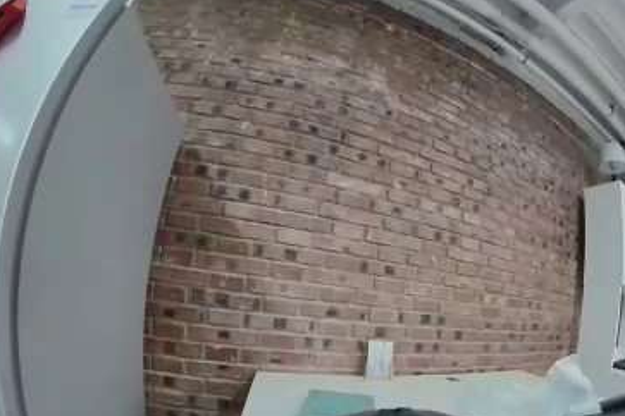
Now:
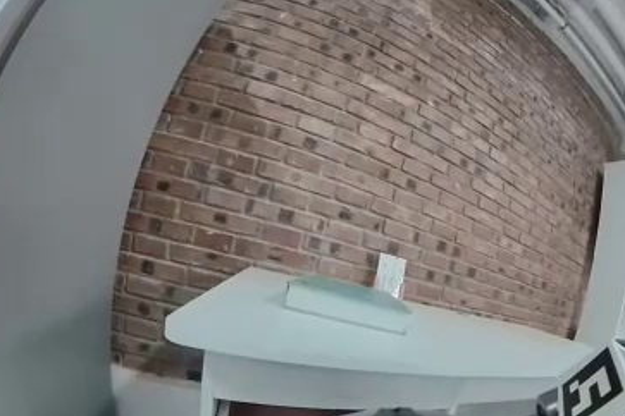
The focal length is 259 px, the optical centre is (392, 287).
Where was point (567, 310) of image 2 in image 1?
[563, 342]
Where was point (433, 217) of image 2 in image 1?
[414, 295]
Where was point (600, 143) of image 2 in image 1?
[577, 168]
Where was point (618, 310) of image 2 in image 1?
[613, 333]
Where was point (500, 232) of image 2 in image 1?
[482, 291]
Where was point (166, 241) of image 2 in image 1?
[181, 359]
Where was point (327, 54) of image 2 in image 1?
[292, 159]
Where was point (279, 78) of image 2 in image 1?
[252, 195]
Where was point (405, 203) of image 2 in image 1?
[386, 289]
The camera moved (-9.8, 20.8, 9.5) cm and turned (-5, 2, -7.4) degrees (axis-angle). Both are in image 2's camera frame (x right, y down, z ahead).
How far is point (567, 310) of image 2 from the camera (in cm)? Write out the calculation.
Match in image 1: (563, 342)
Lens distortion: too large to triangulate
Depth by eye ~ 141.5 cm
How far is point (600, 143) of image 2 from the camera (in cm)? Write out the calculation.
Match in image 1: (577, 168)
Lens distortion: too large to triangulate
Depth by eye ~ 141.0 cm
